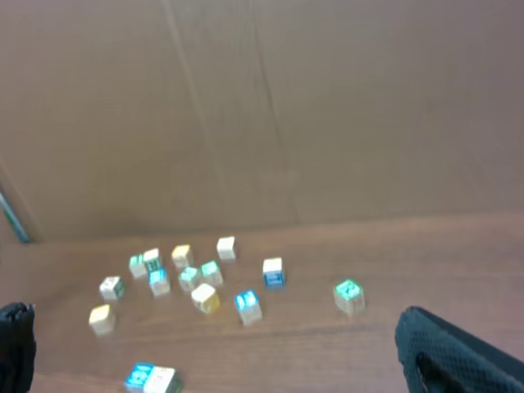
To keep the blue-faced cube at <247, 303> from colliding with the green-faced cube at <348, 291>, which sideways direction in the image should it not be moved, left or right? right
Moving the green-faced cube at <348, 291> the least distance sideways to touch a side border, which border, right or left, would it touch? right
